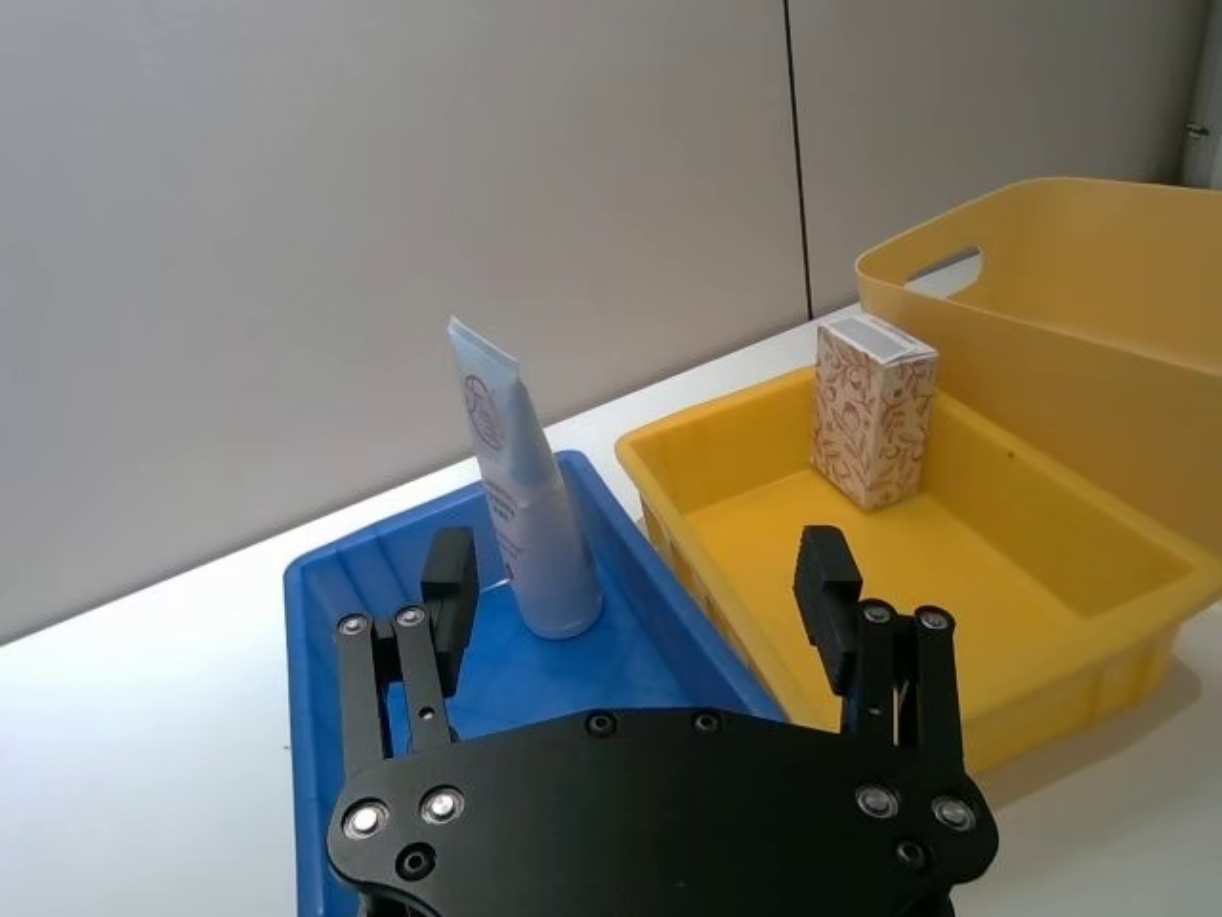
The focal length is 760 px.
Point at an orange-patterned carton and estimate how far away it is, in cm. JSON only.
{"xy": [875, 371], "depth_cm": 37.0}
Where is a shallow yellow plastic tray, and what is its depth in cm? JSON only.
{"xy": [1072, 591], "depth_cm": 34.4}
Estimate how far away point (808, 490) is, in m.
0.445
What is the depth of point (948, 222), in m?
0.514
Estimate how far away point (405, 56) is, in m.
0.405
